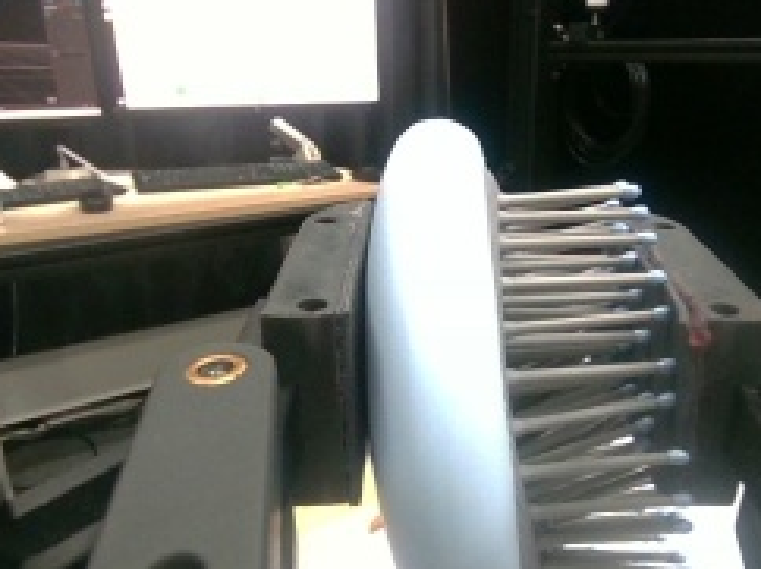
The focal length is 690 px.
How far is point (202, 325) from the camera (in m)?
1.741
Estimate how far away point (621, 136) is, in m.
1.475
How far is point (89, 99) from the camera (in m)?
1.437
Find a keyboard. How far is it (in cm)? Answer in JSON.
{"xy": [224, 174], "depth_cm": 151.4}
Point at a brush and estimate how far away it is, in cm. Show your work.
Location: (520, 315)
Endpoints: (369, 406), (671, 398)
Span in the image = sqrt((671 - 369)**2 + (406 - 398)**2) = 302 px
Physical span ~ 4.0 cm
Depth = focal length * physical span / span in the image = 690 * 4.0 / 302 = 9.1 cm
